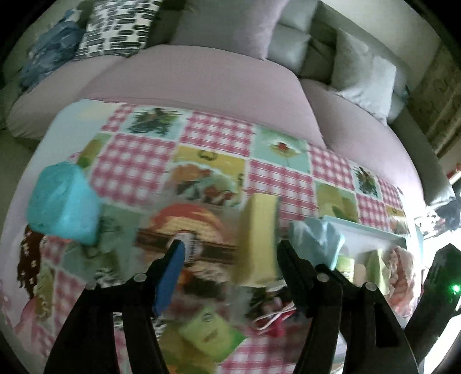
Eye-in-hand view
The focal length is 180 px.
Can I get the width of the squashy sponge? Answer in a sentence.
The estimated width of the squashy sponge is 3.8 centimeters.
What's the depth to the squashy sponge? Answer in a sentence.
The squashy sponge is at a depth of 15.4 centimeters.
